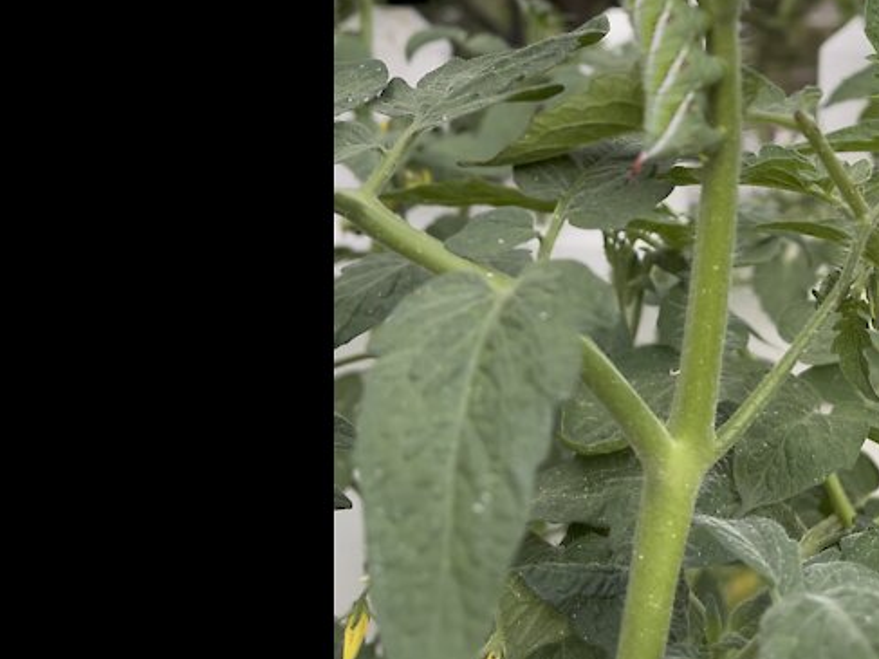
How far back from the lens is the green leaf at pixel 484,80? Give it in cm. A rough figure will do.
I'd say 44 cm.
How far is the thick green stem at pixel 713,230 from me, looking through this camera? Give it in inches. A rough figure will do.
Roughly 16 in from the viewpoint.
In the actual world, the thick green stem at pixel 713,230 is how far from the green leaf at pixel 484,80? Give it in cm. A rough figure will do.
Somewhere around 7 cm.
